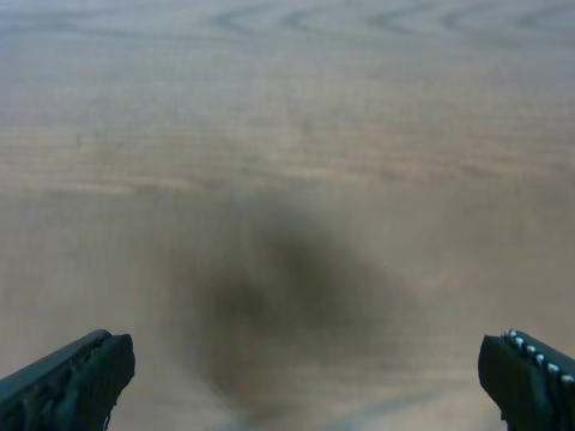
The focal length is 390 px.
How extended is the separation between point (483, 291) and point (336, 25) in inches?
14.02

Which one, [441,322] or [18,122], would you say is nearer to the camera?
[441,322]

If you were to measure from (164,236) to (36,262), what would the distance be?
98 millimetres

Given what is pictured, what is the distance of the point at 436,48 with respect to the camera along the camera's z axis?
45.7 centimetres

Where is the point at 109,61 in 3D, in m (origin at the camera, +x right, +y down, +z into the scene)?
(-0.195, -0.169, 0.436)

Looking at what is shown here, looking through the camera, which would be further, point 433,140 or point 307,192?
point 433,140

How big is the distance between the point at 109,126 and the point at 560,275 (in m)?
0.428

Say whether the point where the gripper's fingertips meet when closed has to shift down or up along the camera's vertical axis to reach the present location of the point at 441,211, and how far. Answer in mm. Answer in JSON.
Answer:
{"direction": "up", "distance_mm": 38}

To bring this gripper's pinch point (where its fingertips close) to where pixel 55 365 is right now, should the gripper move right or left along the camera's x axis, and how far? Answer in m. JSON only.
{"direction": "left", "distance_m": 0.048}

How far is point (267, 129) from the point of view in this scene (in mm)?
385

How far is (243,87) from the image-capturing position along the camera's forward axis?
1.366 feet

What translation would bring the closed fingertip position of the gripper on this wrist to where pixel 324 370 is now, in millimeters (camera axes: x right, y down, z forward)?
(21, 75, 176)

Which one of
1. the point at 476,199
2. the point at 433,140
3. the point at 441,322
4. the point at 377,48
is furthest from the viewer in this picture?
the point at 377,48

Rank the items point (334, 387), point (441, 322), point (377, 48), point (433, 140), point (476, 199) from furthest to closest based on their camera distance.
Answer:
point (377, 48)
point (433, 140)
point (476, 199)
point (441, 322)
point (334, 387)

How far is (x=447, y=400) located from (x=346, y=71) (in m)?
0.339

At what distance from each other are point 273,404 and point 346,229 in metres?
0.146

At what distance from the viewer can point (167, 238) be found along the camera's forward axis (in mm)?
323

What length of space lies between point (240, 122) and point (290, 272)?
16.7cm

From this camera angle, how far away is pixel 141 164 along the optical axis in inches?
14.28

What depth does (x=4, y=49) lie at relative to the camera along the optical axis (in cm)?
44.5

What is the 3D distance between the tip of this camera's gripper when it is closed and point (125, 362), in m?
0.043

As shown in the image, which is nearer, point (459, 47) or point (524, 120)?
point (524, 120)

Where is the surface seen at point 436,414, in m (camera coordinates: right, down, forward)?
(0.101, 0.135, 0.255)

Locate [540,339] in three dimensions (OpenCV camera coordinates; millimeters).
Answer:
(191, 93, 280)

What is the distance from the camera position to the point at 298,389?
26.4cm

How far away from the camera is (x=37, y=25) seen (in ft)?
1.532

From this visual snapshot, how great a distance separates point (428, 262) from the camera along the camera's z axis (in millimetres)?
313
